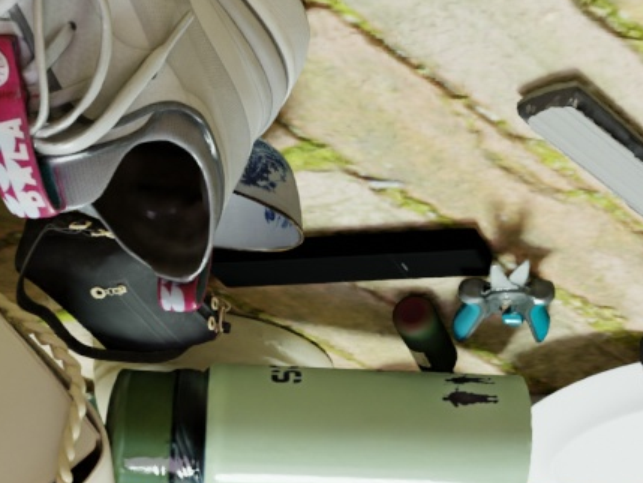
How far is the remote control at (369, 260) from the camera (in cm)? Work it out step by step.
Edge pixels: (211, 262), (491, 250)
Real size across the view ≈ 14.5 cm
Size in pixels = √((491 - 211)² + (262 - 250)²) = 280 px
Focal length ≈ 1380 px
Depth = focal length · real size / size in pixels = 1380 · 14.5 / 280 = 71.5 cm
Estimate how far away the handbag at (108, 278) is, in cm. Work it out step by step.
Edge pixels: (26, 223), (210, 341)
Real size across the view ≈ 11.4 cm
Size in pixels = √((210 - 26)² + (341 - 223)²) = 219 px
Depth = focal length · real size / size in pixels = 1380 · 11.4 / 219 = 71.8 cm
